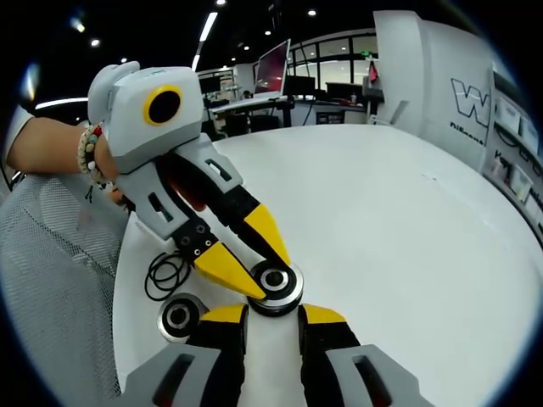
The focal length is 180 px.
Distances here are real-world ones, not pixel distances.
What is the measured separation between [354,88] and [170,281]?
3156 millimetres

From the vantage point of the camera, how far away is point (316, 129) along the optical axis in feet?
1.87

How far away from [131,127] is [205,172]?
0.06 metres

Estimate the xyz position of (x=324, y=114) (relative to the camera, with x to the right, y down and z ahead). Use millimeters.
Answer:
(576, -1146, 1745)

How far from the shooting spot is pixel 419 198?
8.86 inches

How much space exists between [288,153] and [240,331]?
1.192ft

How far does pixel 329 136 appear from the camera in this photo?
494 mm

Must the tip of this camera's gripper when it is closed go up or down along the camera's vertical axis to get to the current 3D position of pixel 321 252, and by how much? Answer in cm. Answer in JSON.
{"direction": "up", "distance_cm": 2.7}

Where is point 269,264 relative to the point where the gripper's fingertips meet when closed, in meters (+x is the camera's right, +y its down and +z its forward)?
(-0.007, -0.025, 0.007)

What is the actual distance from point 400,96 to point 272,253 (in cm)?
223.3

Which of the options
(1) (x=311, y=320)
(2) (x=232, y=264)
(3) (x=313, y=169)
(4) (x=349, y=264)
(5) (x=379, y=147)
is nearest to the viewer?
(1) (x=311, y=320)

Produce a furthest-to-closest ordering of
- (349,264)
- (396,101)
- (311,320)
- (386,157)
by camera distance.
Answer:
(396,101), (386,157), (349,264), (311,320)

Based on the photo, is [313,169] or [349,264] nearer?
[349,264]

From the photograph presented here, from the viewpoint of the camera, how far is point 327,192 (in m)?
0.24

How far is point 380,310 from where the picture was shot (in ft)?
0.36

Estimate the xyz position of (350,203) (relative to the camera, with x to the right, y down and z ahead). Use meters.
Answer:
(0.101, -0.016, 0.220)

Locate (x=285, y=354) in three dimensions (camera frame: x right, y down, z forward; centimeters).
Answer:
(0.8, 9.3, 9.5)

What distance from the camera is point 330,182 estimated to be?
265 mm

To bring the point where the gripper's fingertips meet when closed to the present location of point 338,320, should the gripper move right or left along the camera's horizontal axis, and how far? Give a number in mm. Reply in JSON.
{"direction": "right", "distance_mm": 29}

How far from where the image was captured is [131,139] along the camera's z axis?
0.230ft

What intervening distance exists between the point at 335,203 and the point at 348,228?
1.91 inches

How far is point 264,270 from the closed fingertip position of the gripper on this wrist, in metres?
0.03

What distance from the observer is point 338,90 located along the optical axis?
2.32 meters

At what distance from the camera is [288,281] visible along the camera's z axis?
120mm

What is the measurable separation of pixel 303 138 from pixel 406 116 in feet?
5.35

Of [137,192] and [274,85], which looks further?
[274,85]
